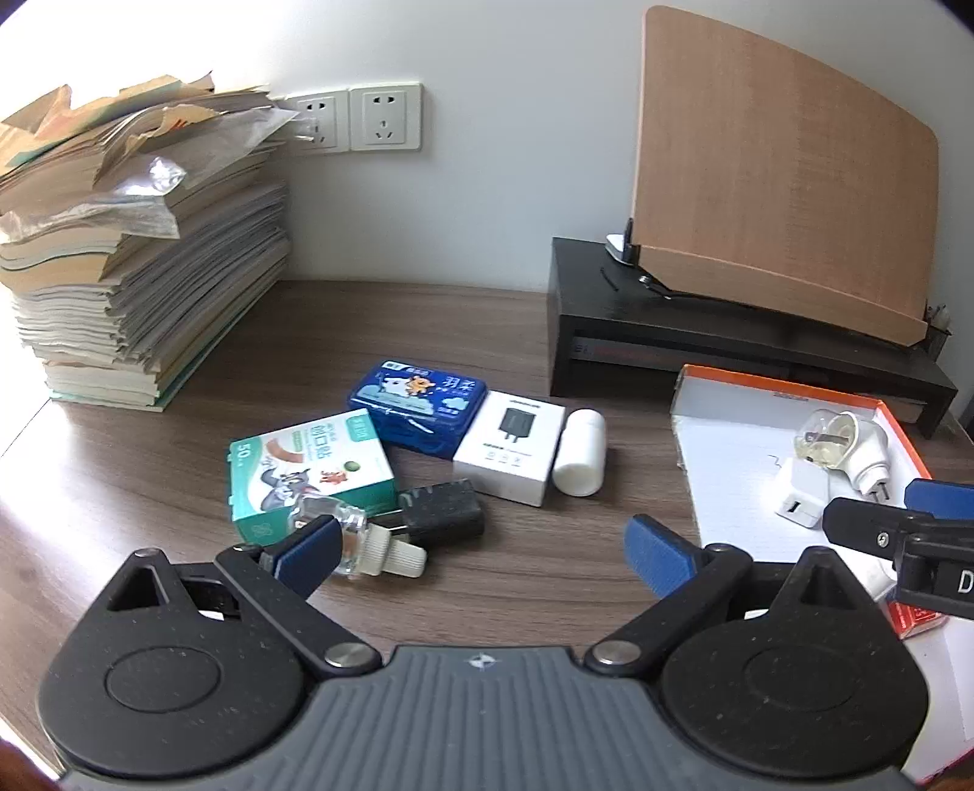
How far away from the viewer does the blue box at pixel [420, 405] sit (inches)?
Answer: Around 12.0 inches.
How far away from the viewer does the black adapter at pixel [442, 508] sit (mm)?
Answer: It's about 252 millimeters away.
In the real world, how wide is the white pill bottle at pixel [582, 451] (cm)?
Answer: I'd estimate 3.2 centimeters.
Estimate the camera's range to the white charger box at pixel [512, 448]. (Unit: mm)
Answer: 286 millimeters from the camera.
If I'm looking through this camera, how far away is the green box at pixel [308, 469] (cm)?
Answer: The camera is 25.6 centimeters from the green box at pixel [308, 469].
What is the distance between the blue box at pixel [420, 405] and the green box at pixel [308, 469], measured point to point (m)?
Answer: About 0.088 meters.
